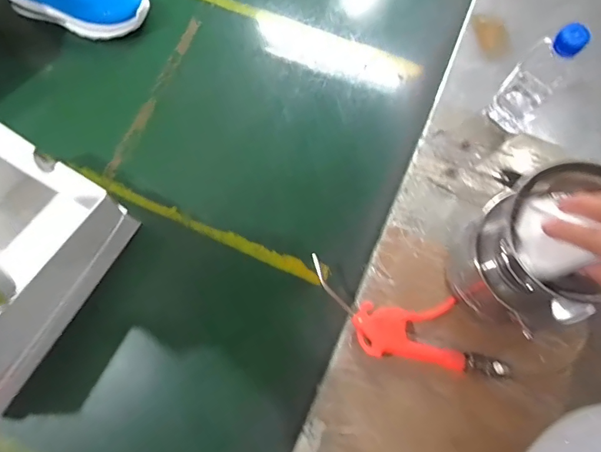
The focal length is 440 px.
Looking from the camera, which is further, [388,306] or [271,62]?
[271,62]

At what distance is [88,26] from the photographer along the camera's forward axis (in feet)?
2.293

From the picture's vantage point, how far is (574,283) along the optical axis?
38.1 centimetres

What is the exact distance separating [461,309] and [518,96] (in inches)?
11.85

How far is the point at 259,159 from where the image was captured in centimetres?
64.1

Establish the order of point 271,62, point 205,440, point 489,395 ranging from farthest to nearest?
1. point 271,62
2. point 205,440
3. point 489,395

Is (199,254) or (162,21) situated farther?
(162,21)

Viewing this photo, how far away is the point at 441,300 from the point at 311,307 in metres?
0.179

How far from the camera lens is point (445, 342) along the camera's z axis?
542 mm

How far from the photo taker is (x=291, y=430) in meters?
0.594

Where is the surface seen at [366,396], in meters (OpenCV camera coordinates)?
(0.077, 0.201, 0.518)

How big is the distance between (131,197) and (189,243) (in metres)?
0.106

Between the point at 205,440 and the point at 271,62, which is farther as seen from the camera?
the point at 271,62

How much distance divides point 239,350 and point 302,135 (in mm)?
316

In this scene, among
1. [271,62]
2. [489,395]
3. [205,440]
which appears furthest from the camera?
[271,62]

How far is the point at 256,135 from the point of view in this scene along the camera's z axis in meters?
0.645

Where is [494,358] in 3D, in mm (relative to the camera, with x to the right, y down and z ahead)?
(238, 162, 538)

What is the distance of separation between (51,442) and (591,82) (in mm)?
876

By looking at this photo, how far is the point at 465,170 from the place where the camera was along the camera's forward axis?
60.3 centimetres

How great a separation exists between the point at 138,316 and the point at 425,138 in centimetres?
46.6

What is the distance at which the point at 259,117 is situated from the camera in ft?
2.127

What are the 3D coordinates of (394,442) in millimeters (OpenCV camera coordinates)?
(107, 247, 502)

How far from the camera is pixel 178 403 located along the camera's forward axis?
58.9 cm
